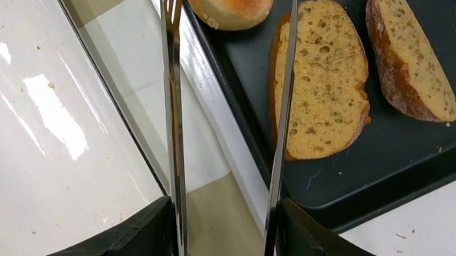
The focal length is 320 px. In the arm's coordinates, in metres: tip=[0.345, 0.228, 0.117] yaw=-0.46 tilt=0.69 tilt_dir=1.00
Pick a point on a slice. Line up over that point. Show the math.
Slice: at (415, 83)
Spot straight below the gripper: (219, 168)
Gap right in the image ≈ 0.122 m
Gap up in the image ≈ 0.059 m
Image right, in the arm's axes = (cos(yaw), sin(yaw)) = (cos(-0.46), sin(-0.46)) = (0.896, -0.444)
Image up, in the arm's axes = (-sin(yaw), cos(yaw)) = (0.444, 0.896)
Move = gap right × image right + gap up × image up = 0.122 × (0.896, -0.444) + 0.059 × (0.444, 0.896) = (0.136, -0.001) m
Target = tip + move = (0.345, 0.228) + (0.136, -0.001) = (0.481, 0.227) m
Length of the move = √(0.136² + (-0.001)²) = 0.136 m
Lined up before moving (within 0.02 m)? 0.136 ≥ 0.02, so no
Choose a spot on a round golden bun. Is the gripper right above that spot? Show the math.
Round golden bun: at (232, 2)
Spot straight below the gripper: (219, 168)
Gap right in the image ≈ 0.008 m
Gap up in the image ≈ 0.106 m
Image right, in the arm's axes = (cos(yaw), sin(yaw)) = (cos(-0.46), sin(-0.46)) = (0.896, -0.444)
Image up, in the arm's axes = (-sin(yaw), cos(yaw)) = (0.444, 0.896)
Move = gap right × image right + gap up × image up = 0.008 × (0.896, -0.444) + 0.106 × (0.444, 0.896) = (0.054, 0.091) m
Target = tip + move = (0.345, 0.228) + (0.054, 0.091) = (0.399, 0.319) m
Length of the move = √(0.054² + 0.091²) = 0.106 m
Lined up (within 0.02 m)? 0.106 ≥ 0.02, so no
